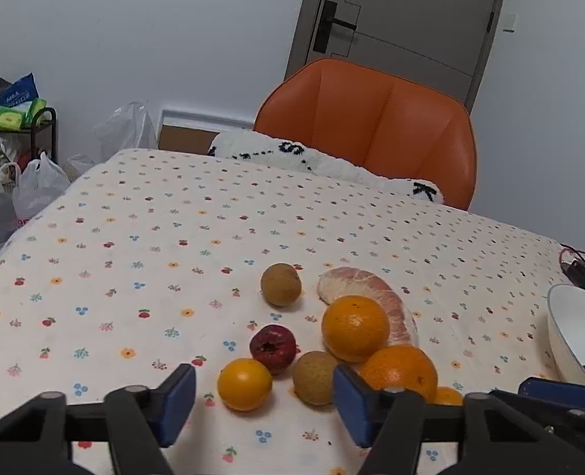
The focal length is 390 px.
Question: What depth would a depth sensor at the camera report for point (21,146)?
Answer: 4.5 ft

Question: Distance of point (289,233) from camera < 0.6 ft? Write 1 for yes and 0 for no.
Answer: 0

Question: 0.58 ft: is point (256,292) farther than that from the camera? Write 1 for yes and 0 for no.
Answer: 1

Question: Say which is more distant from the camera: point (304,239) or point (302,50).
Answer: point (302,50)

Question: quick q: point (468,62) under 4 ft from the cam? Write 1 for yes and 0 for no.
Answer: 0

